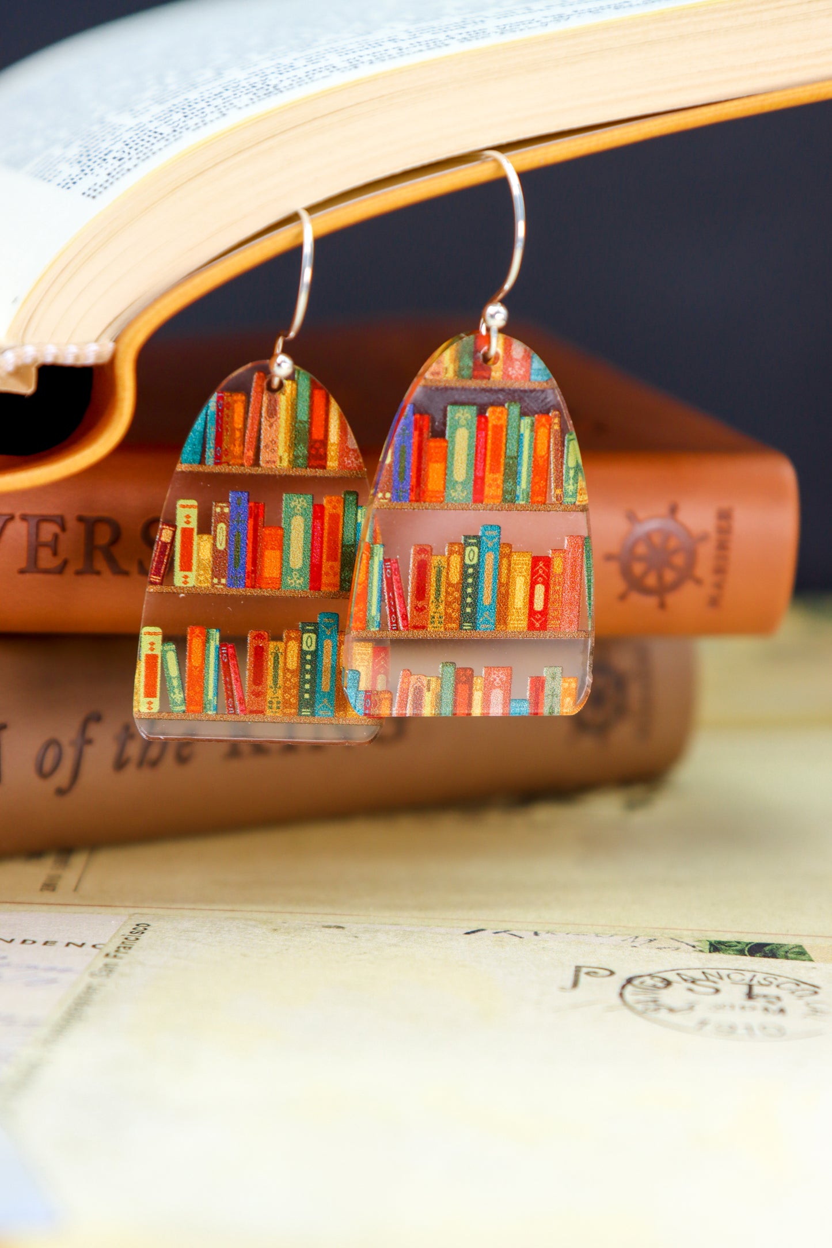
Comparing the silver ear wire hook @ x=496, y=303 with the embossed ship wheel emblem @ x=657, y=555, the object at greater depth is the embossed ship wheel emblem.
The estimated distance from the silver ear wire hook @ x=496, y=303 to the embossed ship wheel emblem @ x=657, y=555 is 4.1 cm.
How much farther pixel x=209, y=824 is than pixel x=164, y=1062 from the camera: 5.8 cm.
